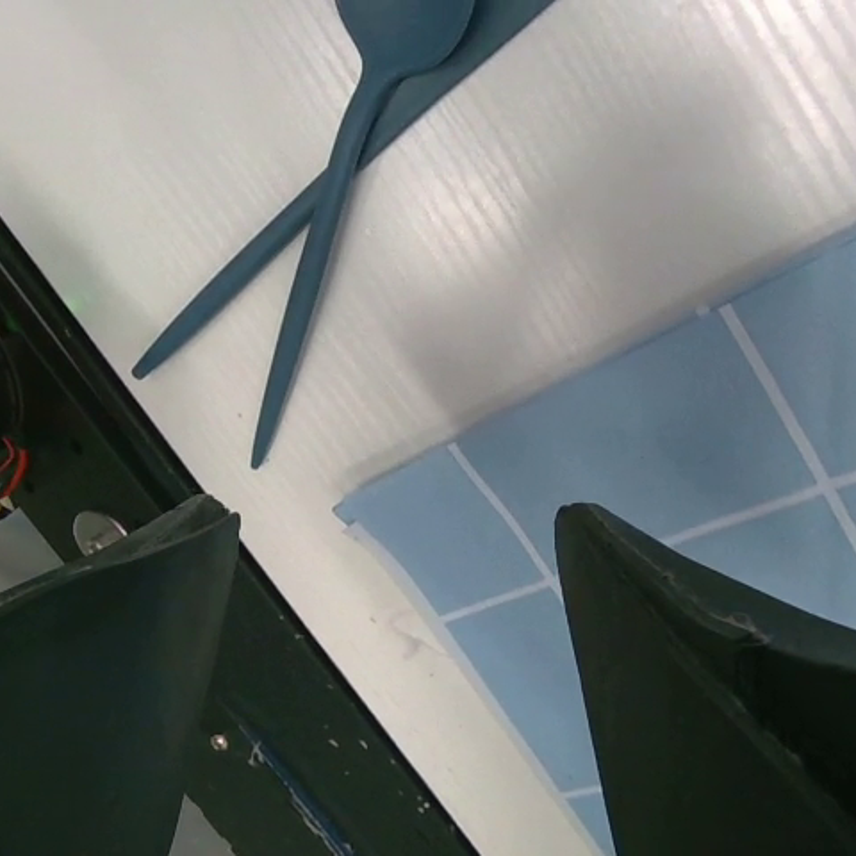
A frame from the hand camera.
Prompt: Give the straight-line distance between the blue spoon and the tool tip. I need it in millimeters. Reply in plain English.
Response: About 114 millimeters straight-line.

